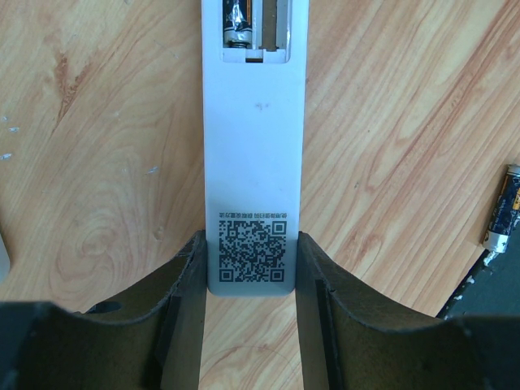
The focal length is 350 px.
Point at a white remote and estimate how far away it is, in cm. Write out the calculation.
Location: (253, 45)
Edge pixels: (204, 148), (301, 148)
Span in the image = 301 − 204 = 97 px
Physical span ≈ 3.4 cm
Depth = focal length × physical span / span in the image = 350 × 3.4 / 97 = 12.3 cm
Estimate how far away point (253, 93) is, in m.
0.119
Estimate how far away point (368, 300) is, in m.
0.082
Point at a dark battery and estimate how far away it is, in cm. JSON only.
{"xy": [519, 174], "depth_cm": 16.1}
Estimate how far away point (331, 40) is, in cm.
14.0
